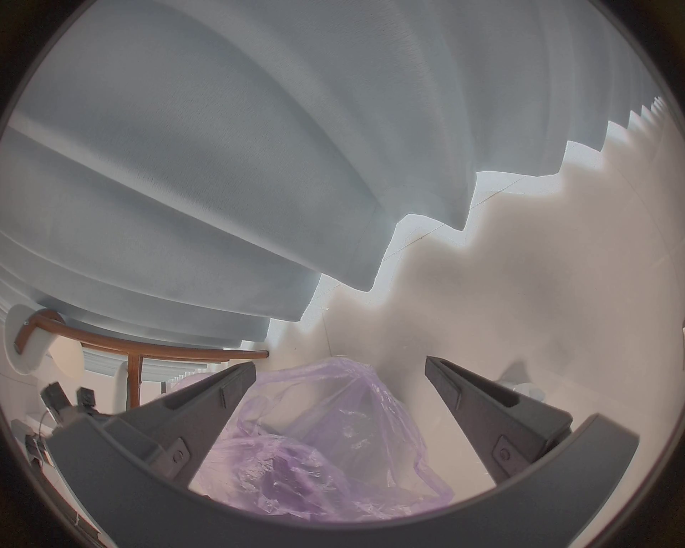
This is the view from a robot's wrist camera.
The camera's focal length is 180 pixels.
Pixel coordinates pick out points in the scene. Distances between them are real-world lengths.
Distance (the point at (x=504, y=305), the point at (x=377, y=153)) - 0.31 metres
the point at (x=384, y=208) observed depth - 0.34 metres
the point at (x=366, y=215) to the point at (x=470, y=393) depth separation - 0.26 metres
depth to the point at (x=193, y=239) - 0.24 metres
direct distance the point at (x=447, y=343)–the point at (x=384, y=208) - 0.27 metres
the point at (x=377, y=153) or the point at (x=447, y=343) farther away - the point at (x=447, y=343)
